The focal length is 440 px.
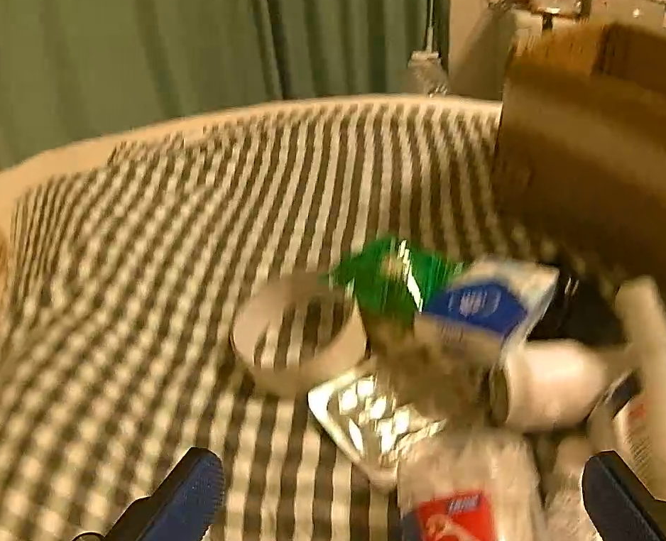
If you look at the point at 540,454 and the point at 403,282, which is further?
the point at 403,282

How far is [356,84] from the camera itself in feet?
6.867

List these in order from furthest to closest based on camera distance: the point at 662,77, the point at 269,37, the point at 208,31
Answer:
1. the point at 269,37
2. the point at 208,31
3. the point at 662,77

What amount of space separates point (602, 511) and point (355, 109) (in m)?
0.506

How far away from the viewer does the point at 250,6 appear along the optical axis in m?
1.835

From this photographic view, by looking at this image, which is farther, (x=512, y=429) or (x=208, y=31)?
(x=208, y=31)

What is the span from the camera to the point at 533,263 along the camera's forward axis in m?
0.300

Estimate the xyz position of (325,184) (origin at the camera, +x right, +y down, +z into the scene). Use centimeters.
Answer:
(-0.9, -8.3, 42.1)

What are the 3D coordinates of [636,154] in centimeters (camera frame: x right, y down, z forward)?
(18.3, -8.0, 21.8)

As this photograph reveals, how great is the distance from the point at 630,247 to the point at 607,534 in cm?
24.8

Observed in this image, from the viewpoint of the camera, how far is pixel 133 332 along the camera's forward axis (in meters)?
0.286

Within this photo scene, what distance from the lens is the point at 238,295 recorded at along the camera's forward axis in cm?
32.3

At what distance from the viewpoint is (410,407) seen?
228 mm

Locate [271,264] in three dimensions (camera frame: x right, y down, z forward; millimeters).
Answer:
(-49, -5, 347)

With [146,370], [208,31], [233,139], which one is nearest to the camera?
[146,370]

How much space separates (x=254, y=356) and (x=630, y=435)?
22.8 cm

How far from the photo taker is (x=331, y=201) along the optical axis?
1.314 ft

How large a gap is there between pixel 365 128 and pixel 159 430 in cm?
37.9

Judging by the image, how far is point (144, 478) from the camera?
7.62 inches

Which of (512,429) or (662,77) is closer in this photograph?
(512,429)

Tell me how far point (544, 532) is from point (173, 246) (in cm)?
33.3

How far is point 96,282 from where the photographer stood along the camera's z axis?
299mm

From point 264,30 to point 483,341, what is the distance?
7.062 feet
